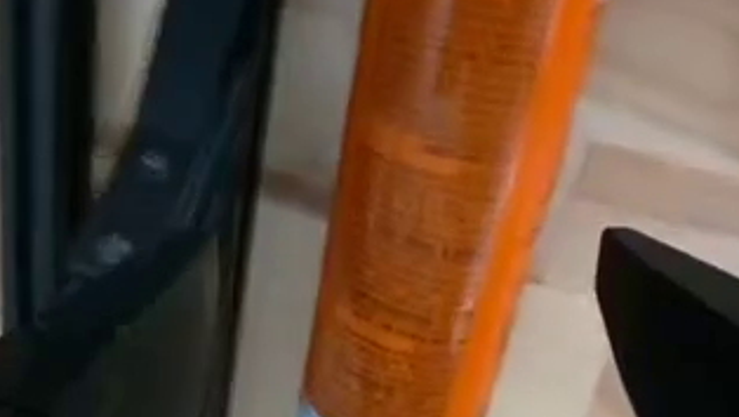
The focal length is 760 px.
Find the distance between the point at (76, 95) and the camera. The point at (76, 95) sits about 22.2 cm away.
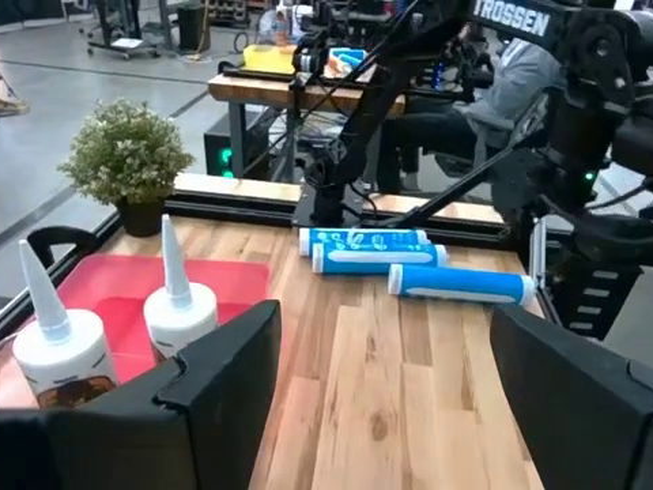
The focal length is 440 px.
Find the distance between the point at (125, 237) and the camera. The point at (125, 237) sits about 78.9 cm away.
